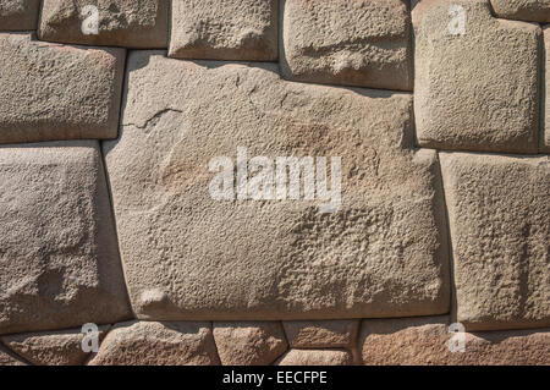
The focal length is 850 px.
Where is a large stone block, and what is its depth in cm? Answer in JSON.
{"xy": [273, 232], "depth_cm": 285.1}
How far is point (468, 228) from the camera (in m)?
2.875
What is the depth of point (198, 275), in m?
2.864
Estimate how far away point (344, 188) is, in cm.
287.1
